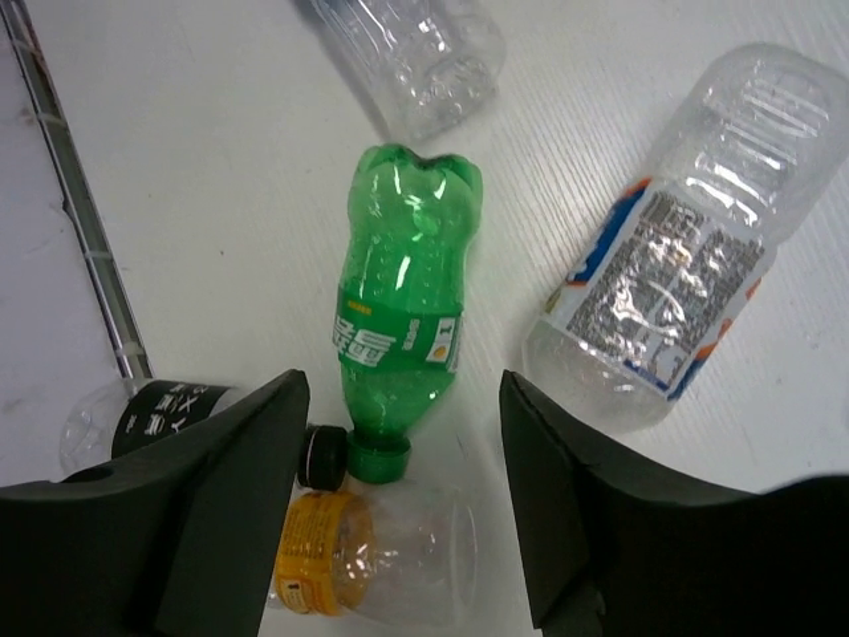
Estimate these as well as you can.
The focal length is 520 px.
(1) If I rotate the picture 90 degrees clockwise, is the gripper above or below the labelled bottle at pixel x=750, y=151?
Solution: above
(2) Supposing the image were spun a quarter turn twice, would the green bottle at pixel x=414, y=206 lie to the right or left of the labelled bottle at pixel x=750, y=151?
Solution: right
